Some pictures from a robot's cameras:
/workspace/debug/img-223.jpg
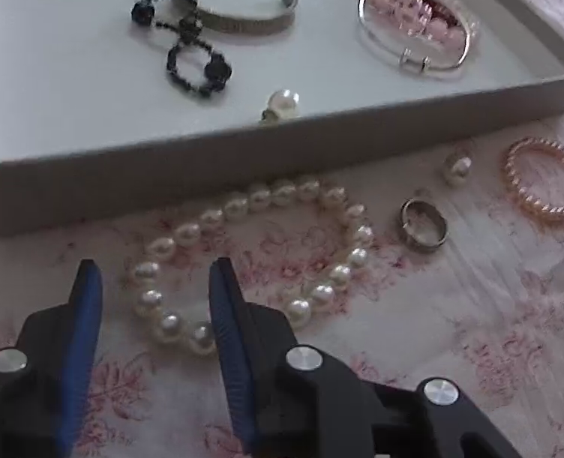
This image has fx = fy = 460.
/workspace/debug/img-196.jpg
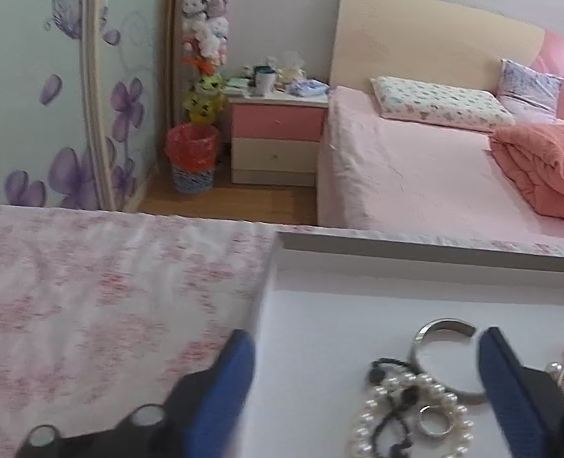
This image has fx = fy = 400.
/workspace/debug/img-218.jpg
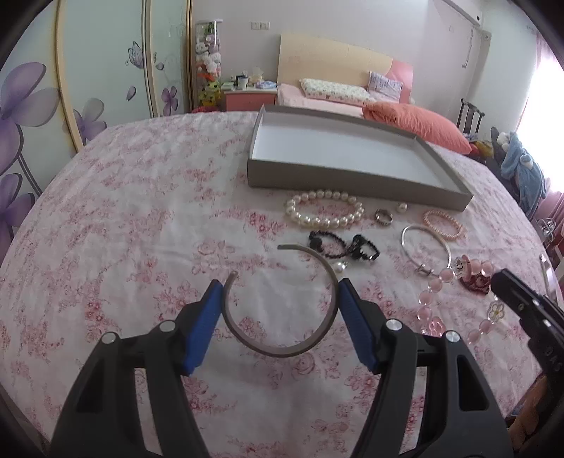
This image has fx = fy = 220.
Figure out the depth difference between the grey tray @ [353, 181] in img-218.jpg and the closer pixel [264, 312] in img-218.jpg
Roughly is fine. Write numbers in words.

Eight centimetres.

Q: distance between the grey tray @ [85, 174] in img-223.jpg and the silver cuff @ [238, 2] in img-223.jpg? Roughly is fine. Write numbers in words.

Fifteen centimetres.

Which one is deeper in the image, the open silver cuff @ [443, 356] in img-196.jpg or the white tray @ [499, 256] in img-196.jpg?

The white tray.

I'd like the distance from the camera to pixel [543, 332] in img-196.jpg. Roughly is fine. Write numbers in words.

Twenty-five centimetres.

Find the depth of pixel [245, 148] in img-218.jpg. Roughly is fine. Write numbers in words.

Twenty-nine centimetres.

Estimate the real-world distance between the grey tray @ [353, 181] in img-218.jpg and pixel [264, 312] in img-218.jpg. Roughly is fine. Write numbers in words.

Sixteen centimetres.

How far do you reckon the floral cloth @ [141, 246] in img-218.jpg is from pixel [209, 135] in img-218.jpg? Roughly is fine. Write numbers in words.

Twenty-three centimetres.

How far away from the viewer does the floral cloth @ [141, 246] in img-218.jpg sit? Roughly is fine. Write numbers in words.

Seventeen centimetres.

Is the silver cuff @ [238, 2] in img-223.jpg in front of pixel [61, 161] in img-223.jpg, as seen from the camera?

No.

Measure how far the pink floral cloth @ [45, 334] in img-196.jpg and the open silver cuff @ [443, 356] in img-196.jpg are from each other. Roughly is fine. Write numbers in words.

Twenty-eight centimetres.

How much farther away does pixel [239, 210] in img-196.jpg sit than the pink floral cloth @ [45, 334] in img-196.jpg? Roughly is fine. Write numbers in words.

One hundred fifty-eight centimetres.

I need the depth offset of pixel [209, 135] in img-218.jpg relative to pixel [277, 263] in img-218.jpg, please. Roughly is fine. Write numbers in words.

Fifteen centimetres.

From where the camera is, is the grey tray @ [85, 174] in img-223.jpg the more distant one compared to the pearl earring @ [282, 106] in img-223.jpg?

No.

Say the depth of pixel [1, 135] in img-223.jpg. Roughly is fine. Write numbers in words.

Fourteen centimetres.

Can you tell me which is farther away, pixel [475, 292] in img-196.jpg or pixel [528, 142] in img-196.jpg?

Pixel [528, 142] in img-196.jpg.

